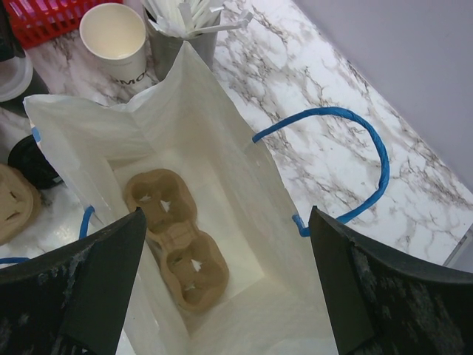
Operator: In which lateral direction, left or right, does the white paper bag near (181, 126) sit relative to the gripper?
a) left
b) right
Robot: a) left
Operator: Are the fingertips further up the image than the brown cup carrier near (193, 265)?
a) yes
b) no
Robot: a) yes
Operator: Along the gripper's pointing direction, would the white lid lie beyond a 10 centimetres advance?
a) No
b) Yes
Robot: b) Yes
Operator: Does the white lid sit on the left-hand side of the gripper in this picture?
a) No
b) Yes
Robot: b) Yes
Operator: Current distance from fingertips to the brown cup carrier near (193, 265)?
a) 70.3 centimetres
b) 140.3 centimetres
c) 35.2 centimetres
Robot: c) 35.2 centimetres
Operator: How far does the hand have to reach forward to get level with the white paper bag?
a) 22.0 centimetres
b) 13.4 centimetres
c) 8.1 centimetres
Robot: a) 22.0 centimetres
